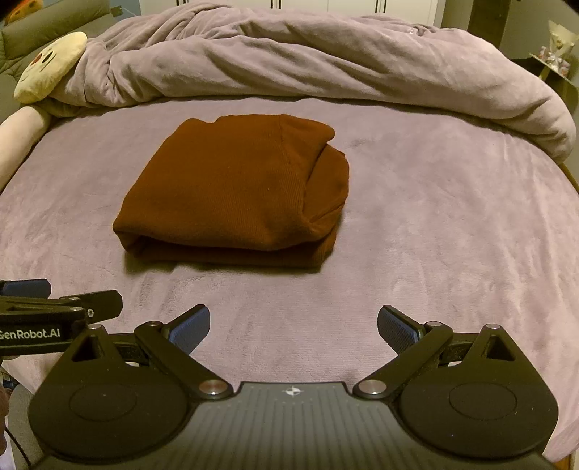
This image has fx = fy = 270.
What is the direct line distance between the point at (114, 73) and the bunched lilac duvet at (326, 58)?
19.6 inches
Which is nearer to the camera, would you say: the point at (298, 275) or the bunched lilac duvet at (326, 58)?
The point at (298, 275)
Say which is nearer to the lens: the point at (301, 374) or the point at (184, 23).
The point at (301, 374)
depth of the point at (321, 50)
16.6 inches
